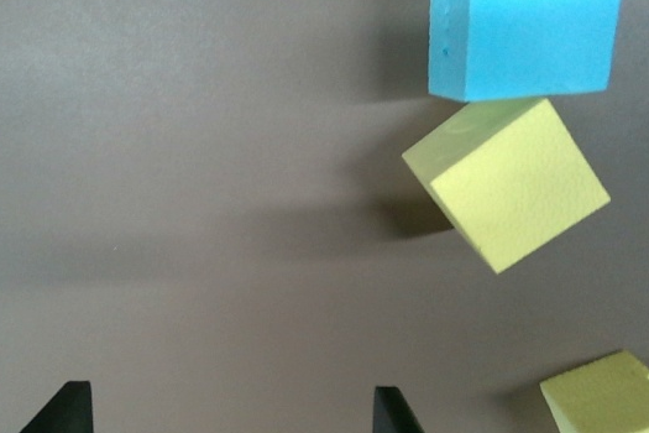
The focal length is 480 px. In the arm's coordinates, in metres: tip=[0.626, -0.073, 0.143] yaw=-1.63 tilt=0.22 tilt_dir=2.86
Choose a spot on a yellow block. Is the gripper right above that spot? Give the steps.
Yellow block: pixel (502, 167)
Going straight down, the gripper lands at: (258, 256)
Error right in the picture ~ 0.116 m
Error up in the picture ~ 0.069 m
Picture right, in the arm's axes = (cos(yaw), sin(yaw)) = (cos(-1.63), sin(-1.63)) = (-0.059, -0.998)
Picture up, in the arm's axes = (-sin(yaw), cos(yaw)) = (0.998, -0.059)
Move = error right * picture right + error up * picture up = 0.116 * (-0.059, -0.998) + 0.069 * (0.998, -0.059) = (0.062, -0.120) m
Target = tip + move = (0.626, -0.073) + (0.062, -0.120) = (0.688, -0.193) m
Distance to move = sqrt(0.062**2 + (-0.120)**2) = 0.135 m
Lined up (within 0.02 m)? 0.135 >= 0.02, so no
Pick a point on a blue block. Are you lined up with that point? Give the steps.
Blue block: pixel (522, 20)
Going straight down, the gripper lands at: (258, 256)
Error right in the picture ~ 0.116 m
Error up in the picture ~ 0.131 m
Picture right, in the arm's axes = (cos(yaw), sin(yaw)) = (cos(-1.63), sin(-1.63)) = (-0.059, -0.998)
Picture up, in the arm's axes = (-sin(yaw), cos(yaw)) = (0.998, -0.059)
Move = error right * picture right + error up * picture up = 0.116 * (-0.059, -0.998) + 0.131 * (0.998, -0.059) = (0.124, -0.123) m
Target = tip + move = (0.626, -0.073) + (0.124, -0.123) = (0.750, -0.196) m
Distance to move = sqrt(0.124**2 + (-0.123)**2) = 0.175 m
Lined up (within 0.02 m)? 0.175 >= 0.02, so no
